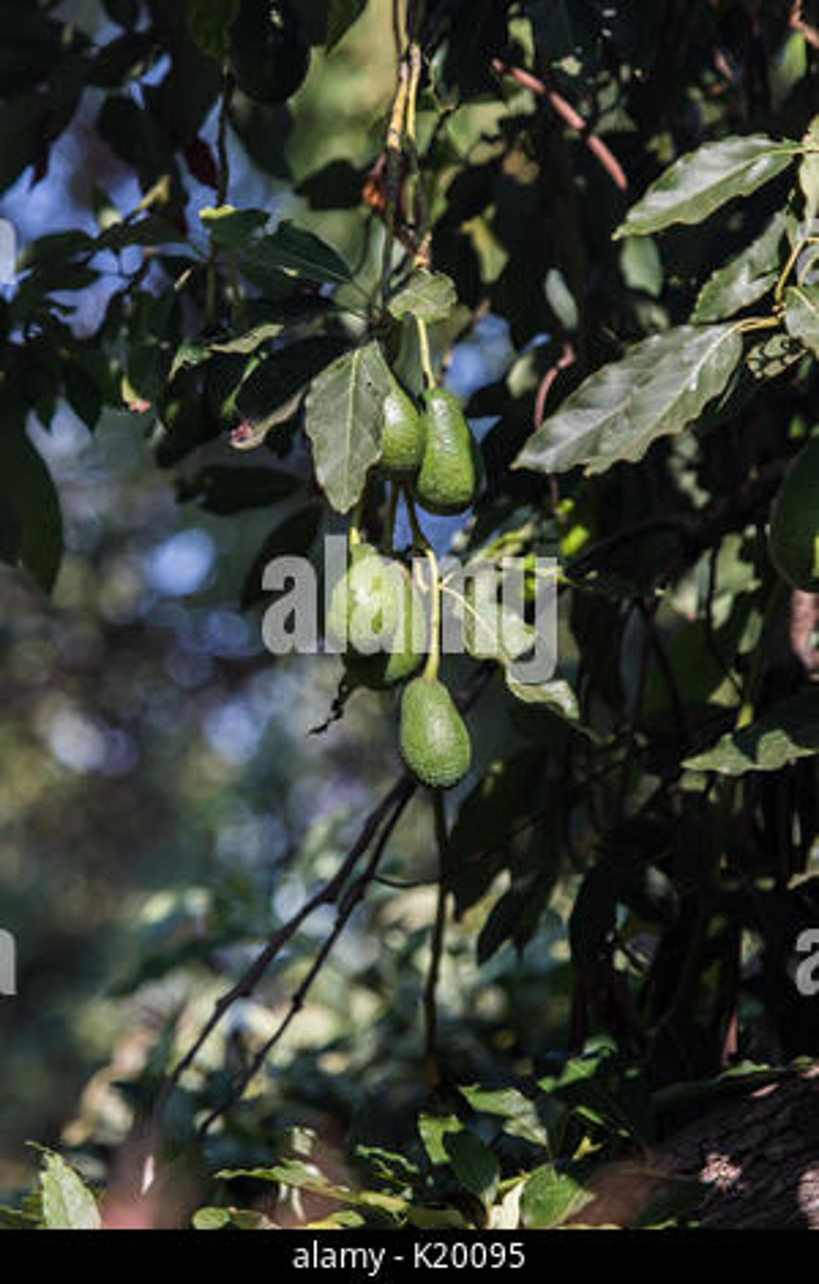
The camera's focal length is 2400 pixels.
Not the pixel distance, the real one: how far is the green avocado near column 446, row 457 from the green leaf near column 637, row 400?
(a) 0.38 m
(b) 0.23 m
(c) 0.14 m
c
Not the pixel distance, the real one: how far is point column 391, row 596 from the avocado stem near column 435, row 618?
0.05 m
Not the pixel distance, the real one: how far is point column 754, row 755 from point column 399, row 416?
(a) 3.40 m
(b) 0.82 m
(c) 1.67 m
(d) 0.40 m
d
